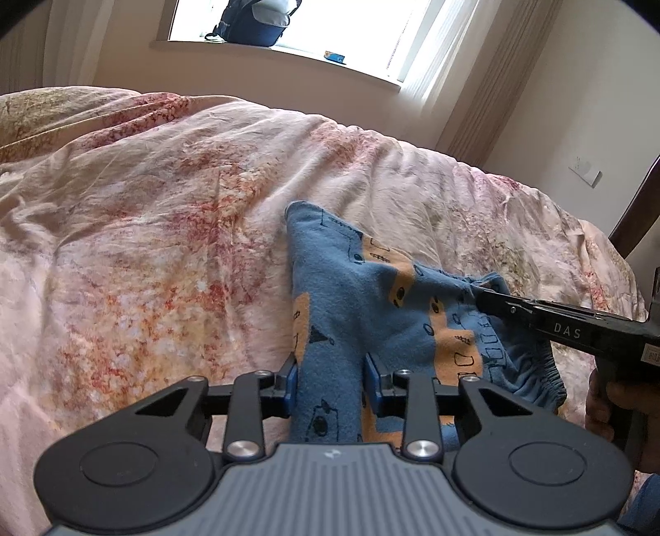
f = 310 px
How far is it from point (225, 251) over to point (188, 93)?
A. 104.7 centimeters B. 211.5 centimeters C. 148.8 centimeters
C
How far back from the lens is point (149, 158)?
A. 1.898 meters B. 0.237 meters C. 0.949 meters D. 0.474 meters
B
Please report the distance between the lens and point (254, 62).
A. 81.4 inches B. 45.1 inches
B
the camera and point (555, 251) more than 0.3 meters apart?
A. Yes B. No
A
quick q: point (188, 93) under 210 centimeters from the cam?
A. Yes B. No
A
